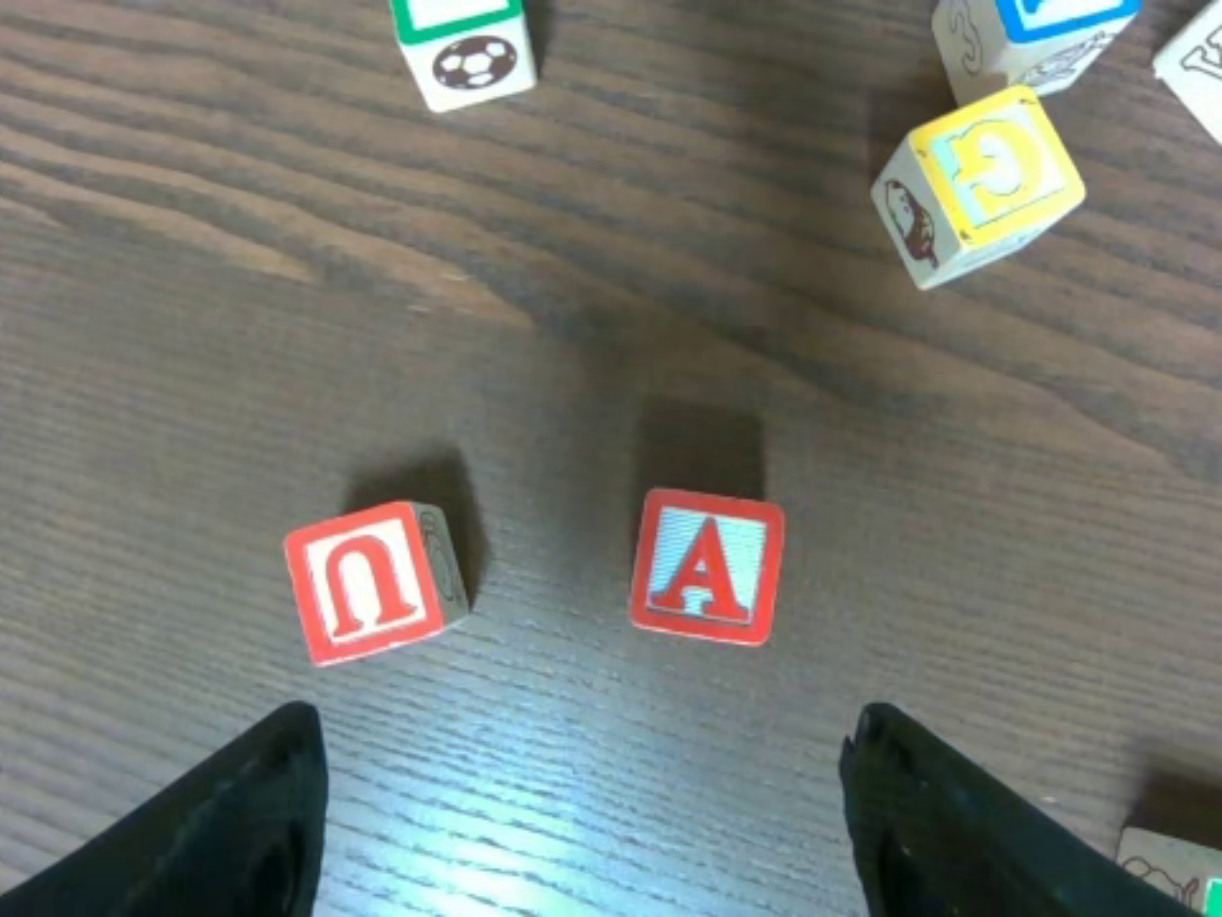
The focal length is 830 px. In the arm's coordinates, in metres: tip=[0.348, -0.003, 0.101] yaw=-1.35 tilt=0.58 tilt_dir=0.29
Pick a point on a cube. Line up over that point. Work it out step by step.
Cube: at (976, 187)
Where the gripper would land: (594, 652)
Gap right in the image ≈ 0.084 m
Gap up in the image ≈ 0.104 m
Image right, in the arm's axes = (cos(yaw), sin(yaw)) = (cos(-1.35), sin(-1.35)) = (0.219, -0.976)
Image up, in the arm's axes = (-sin(yaw), cos(yaw)) = (0.976, 0.219)
Move = gap right × image right + gap up × image up = 0.084 × (0.219, -0.976) + 0.104 × (0.976, 0.219) = (0.120, -0.059) m
Target = tip + move = (0.348, -0.003) + (0.120, -0.059) = (0.468, -0.062) m
Length of the move = √(0.120² + (-0.059)²) = 0.134 m
Lined up before moving (within 0.02 m)? 0.134 ≥ 0.02, so no
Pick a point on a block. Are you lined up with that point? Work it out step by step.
Block: at (711, 536)
Where the gripper would land: (594, 652)
Gap right in the image ≈ 0.026 m
Gap up in the image ≈ 0.028 m
Image right, in the arm's axes = (cos(yaw), sin(yaw)) = (cos(-1.35), sin(-1.35)) = (0.219, -0.976)
Image up, in the arm's axes = (-sin(yaw), cos(yaw)) = (0.976, 0.219)
Move = gap right × image right + gap up × image up = 0.026 × (0.219, -0.976) + 0.028 × (0.976, 0.219) = (0.033, -0.019) m
Target = tip + move = (0.348, -0.003) + (0.033, -0.019) = (0.381, -0.022) m
Length of the move = √(0.033² + (-0.019)²) = 0.038 m
Lined up (within 0.02 m)? 0.038 ≥ 0.02, so no
